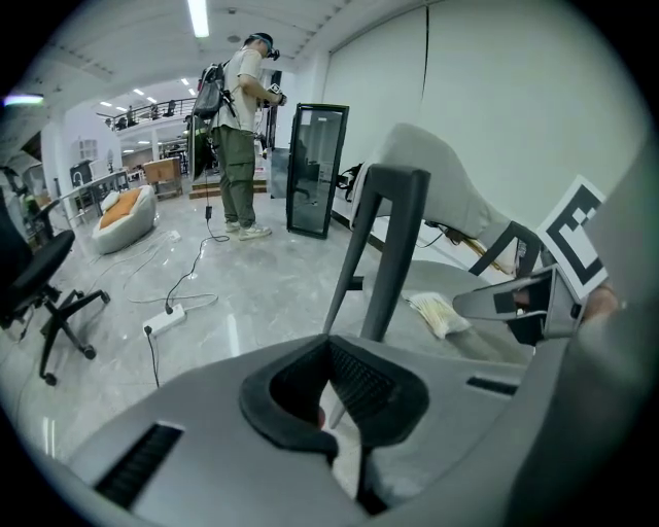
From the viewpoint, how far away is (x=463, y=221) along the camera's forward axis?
389 millimetres

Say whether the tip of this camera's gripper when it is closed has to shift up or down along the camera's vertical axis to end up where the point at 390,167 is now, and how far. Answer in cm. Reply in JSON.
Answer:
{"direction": "up", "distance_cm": 14.9}

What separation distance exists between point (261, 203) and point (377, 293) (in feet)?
7.51

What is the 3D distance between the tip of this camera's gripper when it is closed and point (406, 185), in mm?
127

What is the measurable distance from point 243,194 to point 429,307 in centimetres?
123.9

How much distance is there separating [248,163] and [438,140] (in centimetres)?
106.1

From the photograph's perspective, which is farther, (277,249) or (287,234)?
(287,234)

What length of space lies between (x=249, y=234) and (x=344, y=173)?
116.8 cm

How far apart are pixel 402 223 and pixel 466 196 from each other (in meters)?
0.47

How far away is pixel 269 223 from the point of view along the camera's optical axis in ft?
4.79

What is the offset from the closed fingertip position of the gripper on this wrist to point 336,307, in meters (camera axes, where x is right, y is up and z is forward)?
(0.011, -0.074, 0.297)

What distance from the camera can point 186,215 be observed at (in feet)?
4.65

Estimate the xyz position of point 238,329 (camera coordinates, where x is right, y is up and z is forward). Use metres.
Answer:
(-0.374, -0.290, 0.557)

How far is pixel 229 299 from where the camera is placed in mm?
673

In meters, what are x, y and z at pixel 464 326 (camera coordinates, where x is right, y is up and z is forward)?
(0.207, -0.102, 0.181)

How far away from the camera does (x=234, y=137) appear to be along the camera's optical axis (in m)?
0.72

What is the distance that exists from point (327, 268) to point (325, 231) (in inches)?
16.58

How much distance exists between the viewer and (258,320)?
2.023 ft

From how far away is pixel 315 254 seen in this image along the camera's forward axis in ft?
3.72

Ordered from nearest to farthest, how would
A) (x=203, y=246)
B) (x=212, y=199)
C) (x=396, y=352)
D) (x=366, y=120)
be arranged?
(x=396, y=352) → (x=203, y=246) → (x=366, y=120) → (x=212, y=199)

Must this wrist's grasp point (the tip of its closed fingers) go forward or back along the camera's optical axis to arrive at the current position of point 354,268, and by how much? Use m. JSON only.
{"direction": "forward", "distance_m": 0.181}

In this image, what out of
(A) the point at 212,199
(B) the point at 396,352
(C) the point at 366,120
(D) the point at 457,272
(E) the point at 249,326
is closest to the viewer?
(B) the point at 396,352

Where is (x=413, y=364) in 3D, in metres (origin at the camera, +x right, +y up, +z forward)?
(0.041, -0.052, 0.062)

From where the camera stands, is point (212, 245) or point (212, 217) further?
point (212, 217)

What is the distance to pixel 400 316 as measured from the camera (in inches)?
8.34

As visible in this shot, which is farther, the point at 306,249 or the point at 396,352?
the point at 306,249

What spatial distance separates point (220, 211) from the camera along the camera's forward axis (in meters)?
1.60
